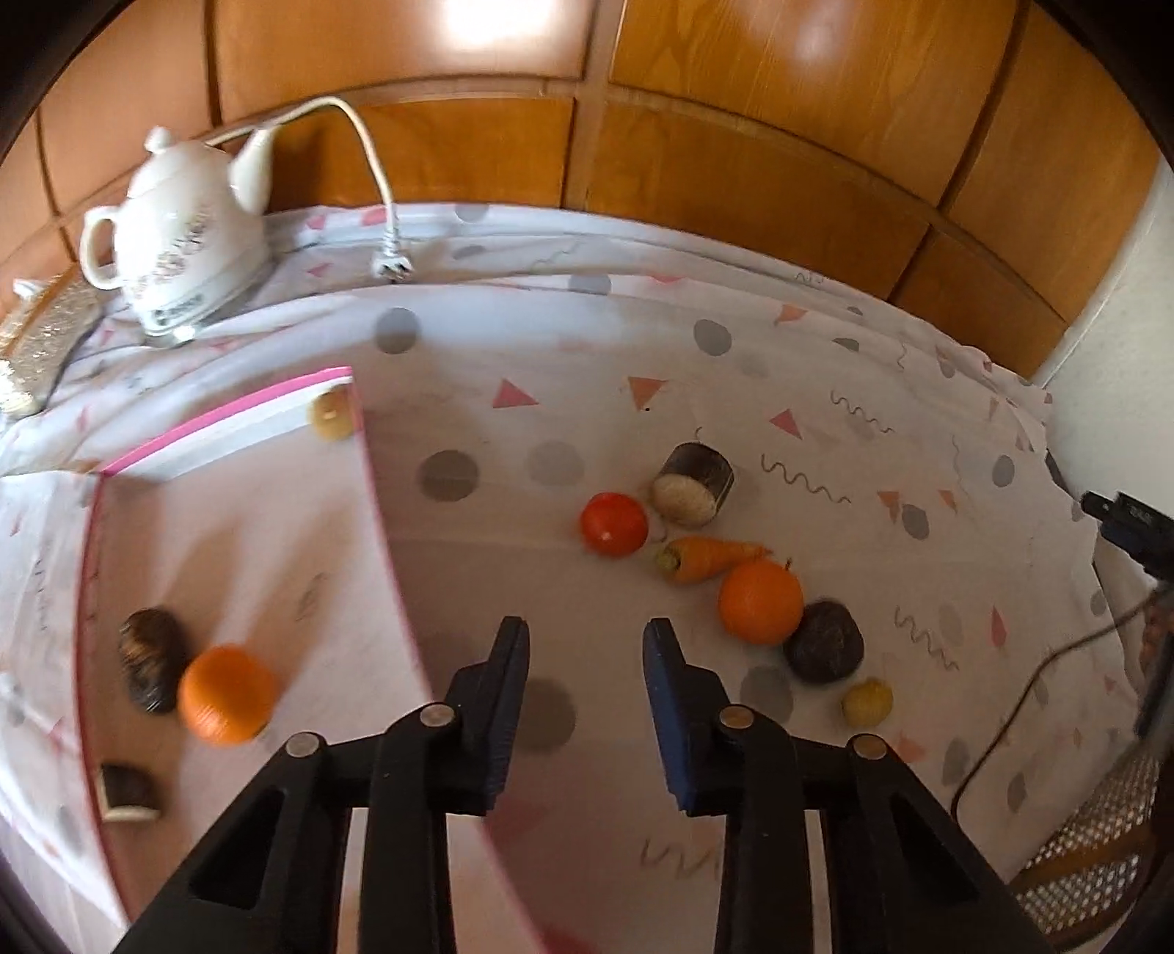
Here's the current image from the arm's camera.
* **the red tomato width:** 0.030 m
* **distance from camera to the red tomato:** 0.194 m
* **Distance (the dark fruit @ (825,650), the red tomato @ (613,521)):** 0.114 m
